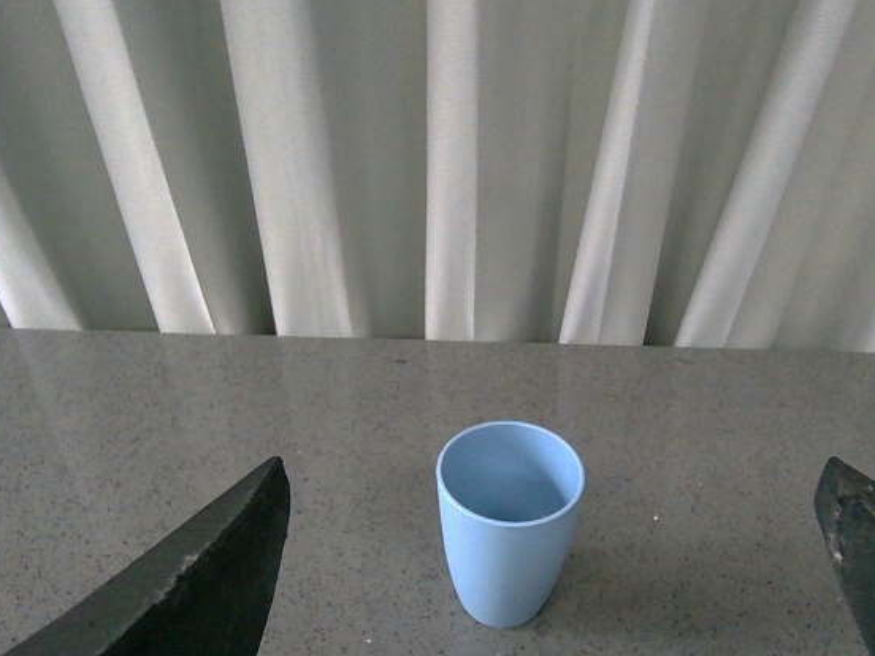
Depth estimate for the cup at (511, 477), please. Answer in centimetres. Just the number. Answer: 38.4
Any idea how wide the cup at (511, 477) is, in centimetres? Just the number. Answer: 6.8
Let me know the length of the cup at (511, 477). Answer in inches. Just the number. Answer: 4.6
